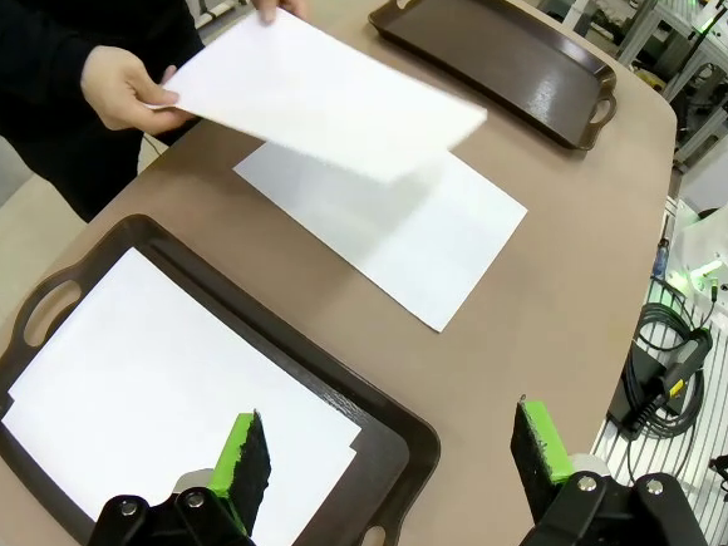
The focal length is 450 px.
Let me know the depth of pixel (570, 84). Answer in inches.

26.7 inches

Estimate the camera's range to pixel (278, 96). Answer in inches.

15.4 inches

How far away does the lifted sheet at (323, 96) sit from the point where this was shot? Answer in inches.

15.5 inches

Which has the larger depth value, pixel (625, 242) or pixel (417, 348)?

pixel (625, 242)

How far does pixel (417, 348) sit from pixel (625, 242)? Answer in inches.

14.1 inches

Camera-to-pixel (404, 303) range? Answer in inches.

18.5 inches

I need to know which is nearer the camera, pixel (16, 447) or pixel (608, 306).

pixel (16, 447)

